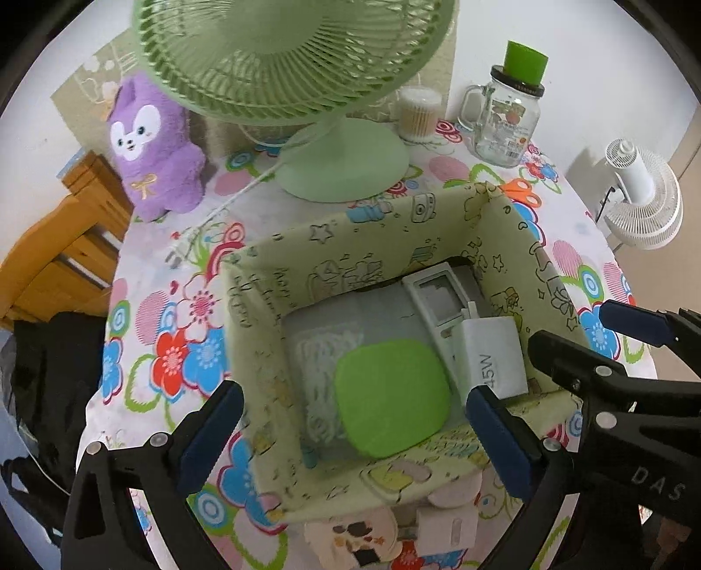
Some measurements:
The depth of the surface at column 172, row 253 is 26.7 centimetres.
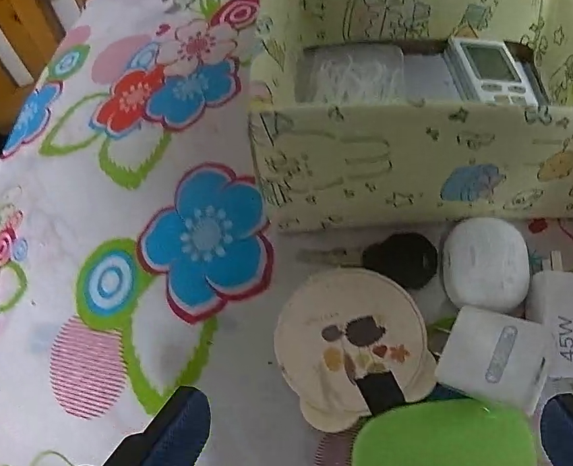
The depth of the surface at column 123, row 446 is 8.2 centimetres.
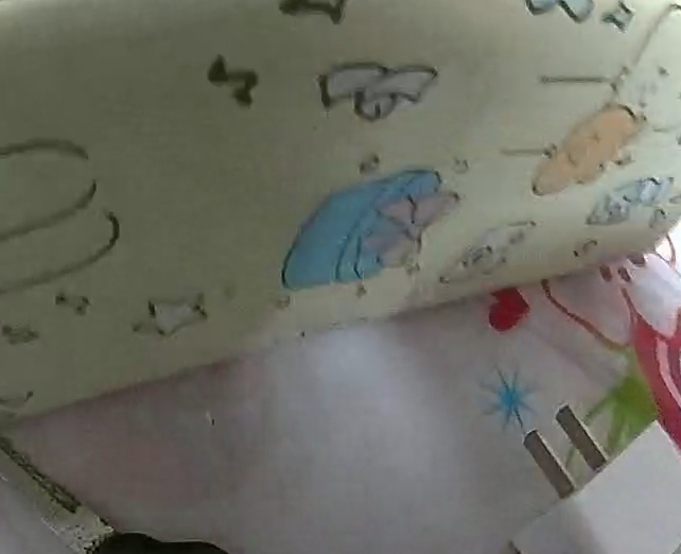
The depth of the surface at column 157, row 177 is 7.3 centimetres.
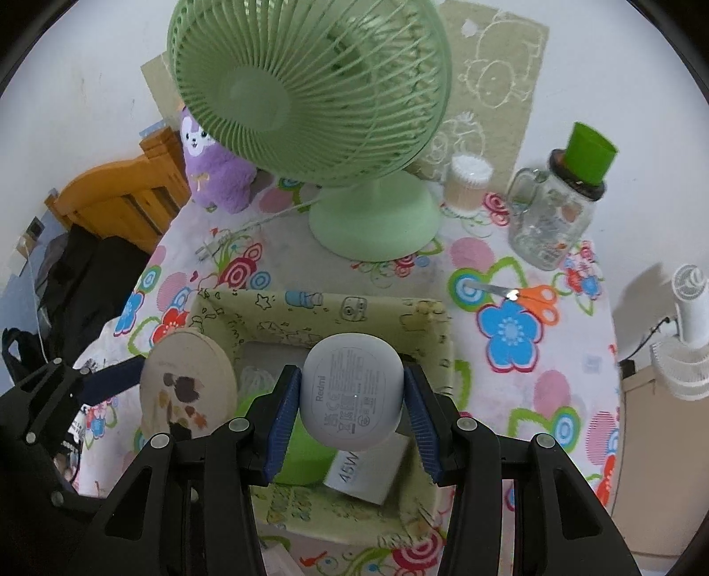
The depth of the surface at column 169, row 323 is 30.0 centimetres.
